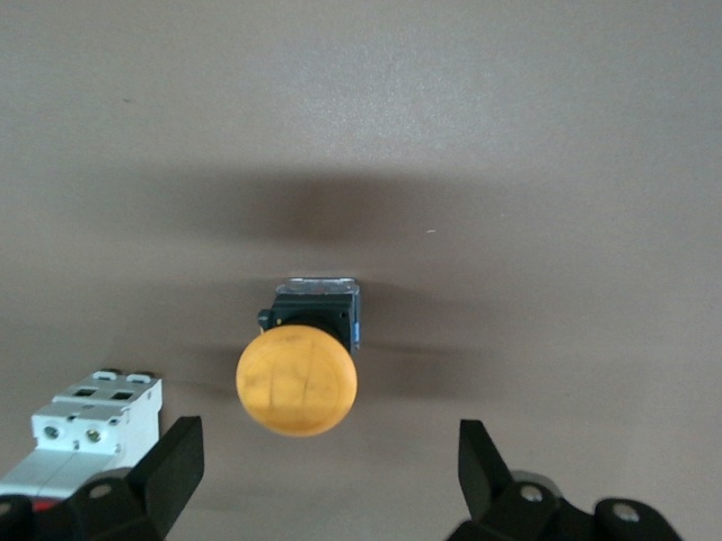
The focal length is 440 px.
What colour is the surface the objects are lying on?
Greyish beige

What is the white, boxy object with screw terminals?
A circuit breaker

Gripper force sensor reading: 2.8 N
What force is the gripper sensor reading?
2.8 N

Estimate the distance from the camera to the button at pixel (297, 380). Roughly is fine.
135 millimetres

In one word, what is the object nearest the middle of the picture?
Button

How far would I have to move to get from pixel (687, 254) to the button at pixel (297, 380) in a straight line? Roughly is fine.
193 millimetres

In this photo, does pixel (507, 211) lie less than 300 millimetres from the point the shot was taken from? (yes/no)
yes

